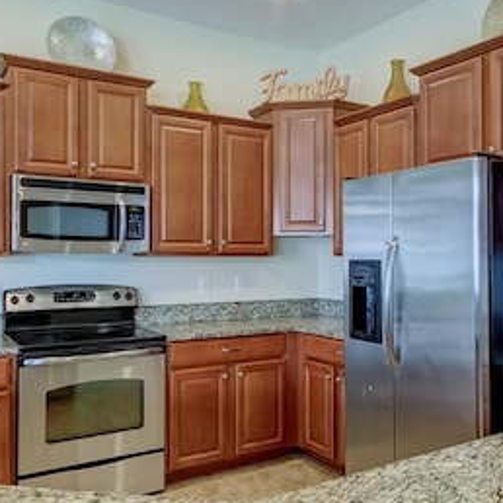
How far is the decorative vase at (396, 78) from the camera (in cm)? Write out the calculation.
Opposite edges: (400, 58), (391, 102)
True span ≈ 29.0 cm
Span in the image = √((400 − 391)² + (102 − 58)²) = 45 px
Focal length ≈ 580 px
Distance = focal length × true span ÷ span in the image = 580 × 29.0 ÷ 45 = 373.8 cm
